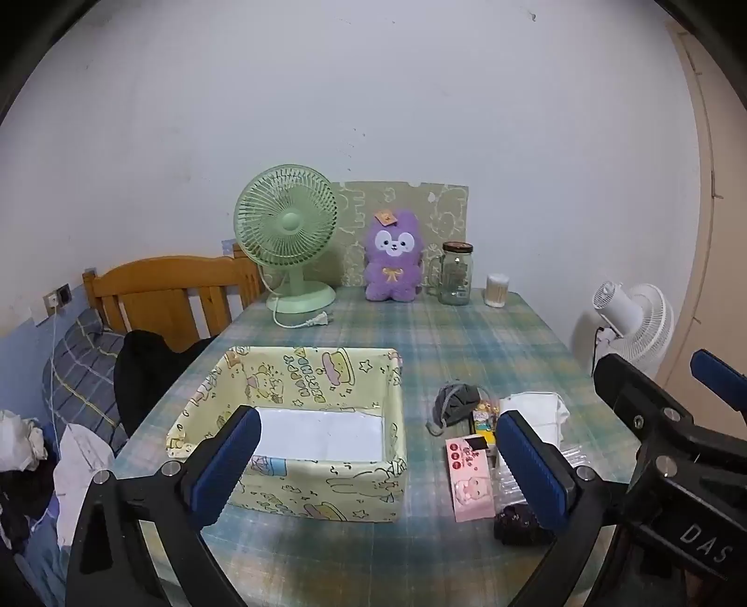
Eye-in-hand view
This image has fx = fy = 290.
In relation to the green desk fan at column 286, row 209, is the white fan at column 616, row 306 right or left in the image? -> right
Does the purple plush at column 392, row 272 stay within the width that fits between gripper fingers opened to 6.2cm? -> No
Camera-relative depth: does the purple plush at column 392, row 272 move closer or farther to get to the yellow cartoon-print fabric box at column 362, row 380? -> closer
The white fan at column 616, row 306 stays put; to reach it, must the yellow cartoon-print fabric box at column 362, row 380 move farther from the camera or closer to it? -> farther
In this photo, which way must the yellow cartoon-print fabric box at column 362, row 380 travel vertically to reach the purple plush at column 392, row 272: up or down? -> up
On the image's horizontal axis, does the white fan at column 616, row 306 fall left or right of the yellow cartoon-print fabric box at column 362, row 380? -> right
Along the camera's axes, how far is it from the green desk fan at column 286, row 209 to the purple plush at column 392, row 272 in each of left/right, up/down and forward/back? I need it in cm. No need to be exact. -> right by 21, down by 10, forward by 15
